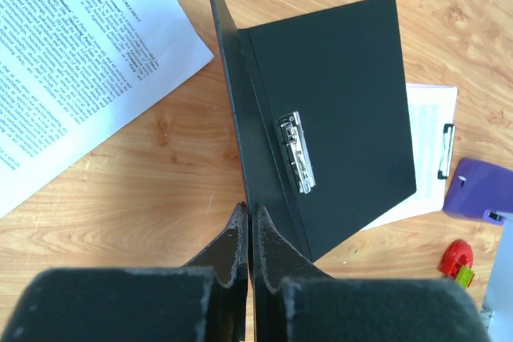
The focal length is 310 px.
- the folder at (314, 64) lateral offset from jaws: Right: 3 inches.
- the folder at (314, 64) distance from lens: 14 inches.
